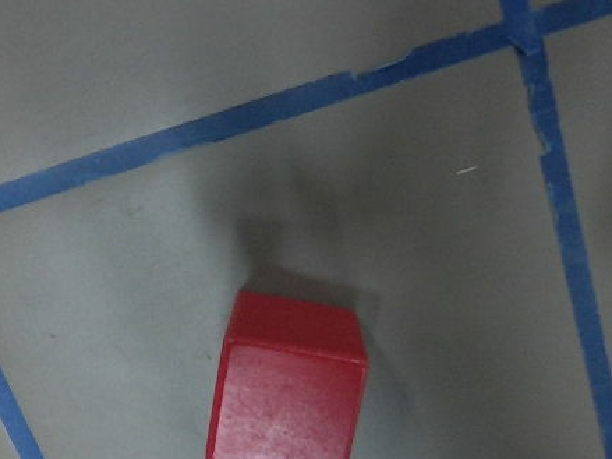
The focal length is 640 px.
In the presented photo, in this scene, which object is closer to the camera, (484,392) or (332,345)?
(332,345)

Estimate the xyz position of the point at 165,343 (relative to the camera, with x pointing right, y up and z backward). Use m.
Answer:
(-0.057, -0.046, -0.256)

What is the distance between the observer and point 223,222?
24.5 centimetres

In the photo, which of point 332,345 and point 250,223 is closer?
point 332,345

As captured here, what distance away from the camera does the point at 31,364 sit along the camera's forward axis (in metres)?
0.257

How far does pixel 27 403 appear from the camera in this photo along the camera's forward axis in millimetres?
261

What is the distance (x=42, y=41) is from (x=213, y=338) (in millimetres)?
126

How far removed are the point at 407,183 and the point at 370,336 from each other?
6.3cm

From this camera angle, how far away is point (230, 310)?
25.3cm

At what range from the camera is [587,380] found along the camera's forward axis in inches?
10.28

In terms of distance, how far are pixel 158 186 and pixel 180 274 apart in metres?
0.035

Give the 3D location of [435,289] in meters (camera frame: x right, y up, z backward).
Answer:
(0.050, -0.023, -0.251)

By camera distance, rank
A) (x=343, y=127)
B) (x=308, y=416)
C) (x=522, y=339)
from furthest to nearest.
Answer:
(x=522, y=339) > (x=343, y=127) > (x=308, y=416)

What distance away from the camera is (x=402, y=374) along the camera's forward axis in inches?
10.23

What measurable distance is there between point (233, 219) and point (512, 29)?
0.392ft

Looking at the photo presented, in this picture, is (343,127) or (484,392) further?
(484,392)

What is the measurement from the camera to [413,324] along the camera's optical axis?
0.255 metres

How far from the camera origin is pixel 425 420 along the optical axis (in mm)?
265

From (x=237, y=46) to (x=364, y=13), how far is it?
0.045 meters

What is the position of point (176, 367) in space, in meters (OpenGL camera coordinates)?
(-0.053, -0.056, -0.259)

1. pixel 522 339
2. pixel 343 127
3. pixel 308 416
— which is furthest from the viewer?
pixel 522 339

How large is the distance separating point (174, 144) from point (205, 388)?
100mm

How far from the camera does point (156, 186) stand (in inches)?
9.48
